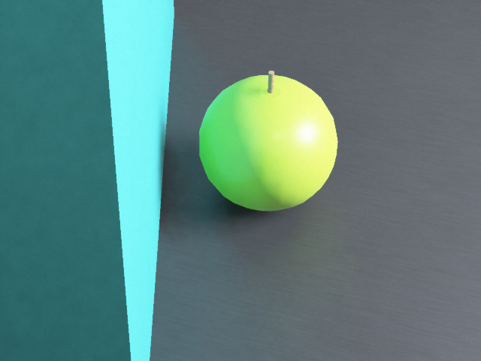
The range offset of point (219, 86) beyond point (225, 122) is 10.1 centimeters.
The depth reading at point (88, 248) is 27.8 centimeters.
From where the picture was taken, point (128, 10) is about 28.9 centimeters away.
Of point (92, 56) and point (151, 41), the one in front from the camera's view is point (92, 56).
